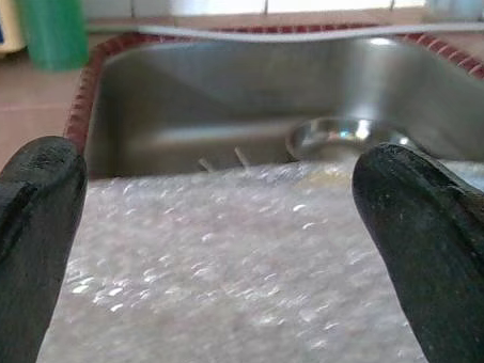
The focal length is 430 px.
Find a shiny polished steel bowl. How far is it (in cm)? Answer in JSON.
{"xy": [334, 139], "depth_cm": 60.0}
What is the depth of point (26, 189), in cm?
7.6
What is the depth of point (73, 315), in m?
0.18
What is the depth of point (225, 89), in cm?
58.5
